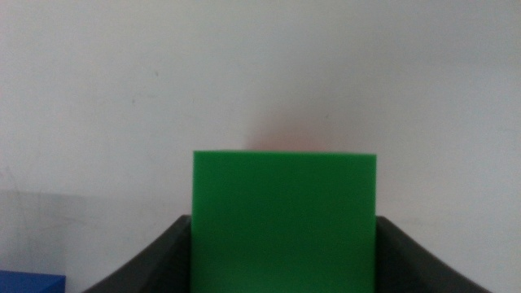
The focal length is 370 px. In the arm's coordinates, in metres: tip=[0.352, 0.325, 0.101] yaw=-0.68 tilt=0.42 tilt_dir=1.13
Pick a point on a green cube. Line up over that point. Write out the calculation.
Green cube: at (284, 220)
Going straight down, the gripper lands at: (281, 243)
Offset right in the picture ≈ 0.002 m
Offset up in the picture ≈ 0.009 m
Picture right, in the arm's axes = (cos(yaw), sin(yaw)) = (cos(-0.68), sin(-0.68)) = (0.778, -0.629)
Picture up, in the arm's axes = (-sin(yaw), cos(yaw)) = (0.629, 0.778)
Move = offset right * picture right + offset up * picture up = 0.002 * (0.778, -0.629) + 0.009 * (0.629, 0.778) = (0.007, 0.006) m
Goal = tip + move = (0.352, 0.325) + (0.007, 0.006) = (0.359, 0.331) m
Distance to move = sqrt(0.007^2 + 0.006^2) = 0.009 m
Lined up before the move (within 0.02 m)? 0.009 < 0.02, so yes
